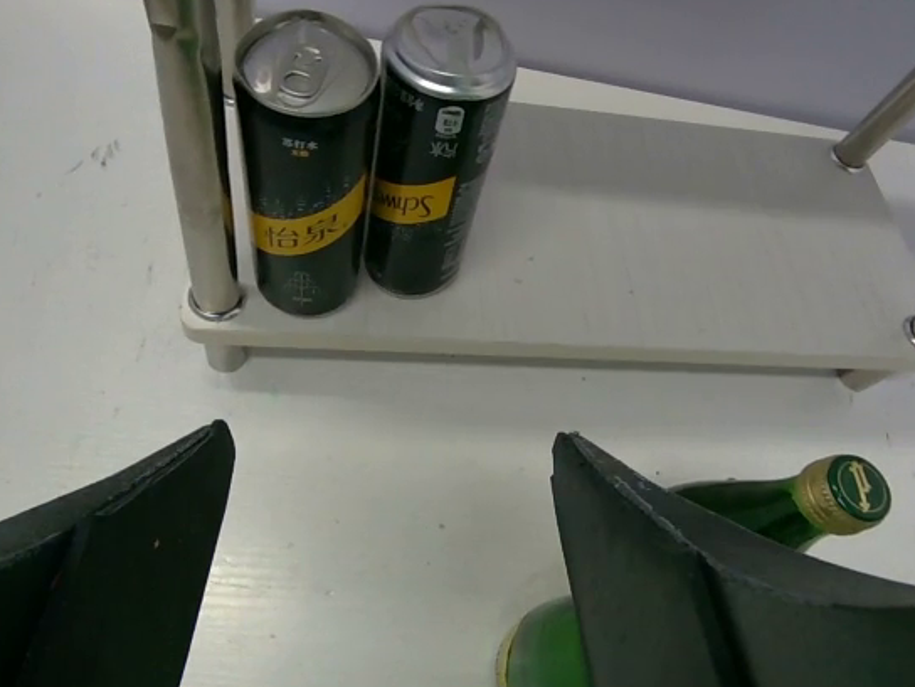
1. In the approach direction, what's the distance between the fingertips and the green bottle?
1. 0.7 cm
2. 3.2 cm
3. 1.5 cm
4. 0.3 cm
2
2. So is the green bottle left of the fingers, or right of them?
1. left
2. right
2
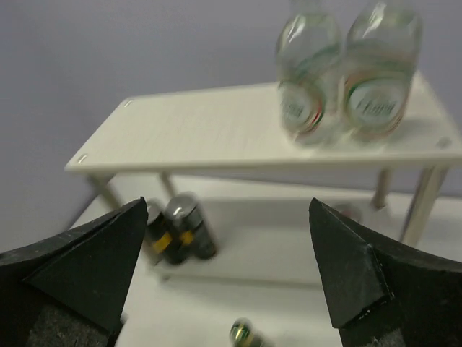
3. In the approach direction, what's the distance between the fingertips and the shelf leg near (432, 176)?
1. 7.3 cm
2. 14.5 cm
3. 10.3 cm
3
4. So is the shelf leg near (432, 176) left of the fingers, or right of them?
1. left
2. right
2
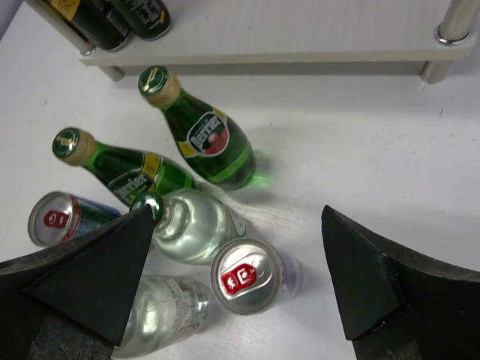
5. In the approach direction, what's the distance between the fingertips and the shelf leg near (452, 31)?
1. 6.8 cm
2. 3.9 cm
3. 20.7 cm
4. 11.9 cm
3
6. So is the shelf leg near (452, 31) left of the fingers, or right of them?
1. right
2. left
1
